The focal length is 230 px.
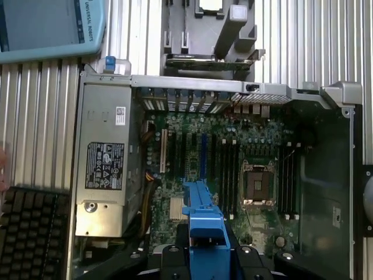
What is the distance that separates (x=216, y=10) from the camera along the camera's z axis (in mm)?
492

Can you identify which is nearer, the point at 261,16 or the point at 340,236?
the point at 340,236

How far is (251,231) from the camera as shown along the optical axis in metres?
0.47

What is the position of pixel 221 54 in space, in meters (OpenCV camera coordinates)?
(0.075, -0.189, 0.491)

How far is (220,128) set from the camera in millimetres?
475

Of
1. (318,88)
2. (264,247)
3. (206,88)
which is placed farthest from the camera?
(264,247)

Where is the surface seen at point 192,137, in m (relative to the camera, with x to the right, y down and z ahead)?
(0.012, -0.011, 0.468)

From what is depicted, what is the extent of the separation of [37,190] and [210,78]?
1.385ft

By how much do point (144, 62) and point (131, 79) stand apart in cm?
18.7

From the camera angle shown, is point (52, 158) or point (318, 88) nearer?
point (318, 88)

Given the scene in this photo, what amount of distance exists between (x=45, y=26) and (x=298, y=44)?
54.3 cm

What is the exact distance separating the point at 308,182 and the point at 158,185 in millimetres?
301

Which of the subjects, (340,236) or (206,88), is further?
(340,236)

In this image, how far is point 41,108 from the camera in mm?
478

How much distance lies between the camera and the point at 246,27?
0.50 m

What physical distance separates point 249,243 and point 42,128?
491 mm

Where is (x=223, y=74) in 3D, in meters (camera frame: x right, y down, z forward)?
(0.082, -0.147, 0.494)

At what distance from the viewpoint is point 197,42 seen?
495 mm

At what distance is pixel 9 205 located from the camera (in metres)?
0.43

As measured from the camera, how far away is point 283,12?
520 millimetres

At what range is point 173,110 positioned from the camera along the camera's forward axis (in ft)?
1.51

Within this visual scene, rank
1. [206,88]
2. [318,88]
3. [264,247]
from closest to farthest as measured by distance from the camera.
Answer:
[206,88] → [318,88] → [264,247]

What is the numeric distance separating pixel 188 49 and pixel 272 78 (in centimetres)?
19.7
